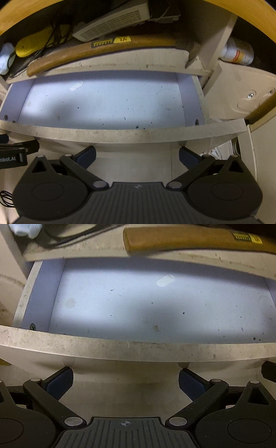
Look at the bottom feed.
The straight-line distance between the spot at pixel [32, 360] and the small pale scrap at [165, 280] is 8.6 inches.
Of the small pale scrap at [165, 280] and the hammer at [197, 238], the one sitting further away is the small pale scrap.
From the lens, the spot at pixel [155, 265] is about 10.9 inches away.
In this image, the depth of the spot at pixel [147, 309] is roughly 9.7 inches.
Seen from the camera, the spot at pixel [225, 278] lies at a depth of 11.2 inches.
